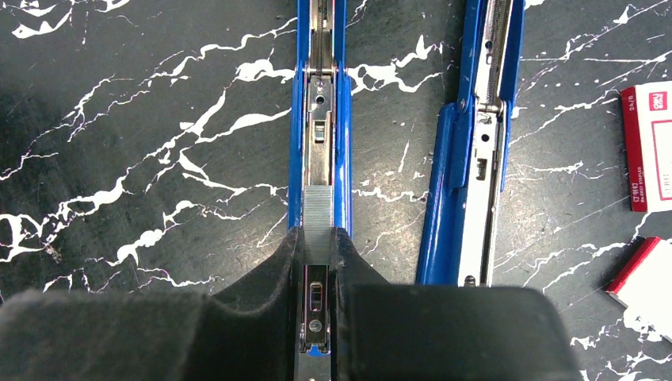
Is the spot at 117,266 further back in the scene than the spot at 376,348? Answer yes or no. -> Yes.
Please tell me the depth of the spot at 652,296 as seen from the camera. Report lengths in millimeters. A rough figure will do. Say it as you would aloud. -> One hundred eighty-four millimetres.
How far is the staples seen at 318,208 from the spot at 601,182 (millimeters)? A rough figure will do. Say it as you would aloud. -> One hundred sixty-three millimetres.
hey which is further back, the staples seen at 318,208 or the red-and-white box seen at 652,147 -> The red-and-white box.
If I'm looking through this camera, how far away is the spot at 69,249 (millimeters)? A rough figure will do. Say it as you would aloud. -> One hundred ninety-two millimetres.
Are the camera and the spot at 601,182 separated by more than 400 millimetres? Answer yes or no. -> No.
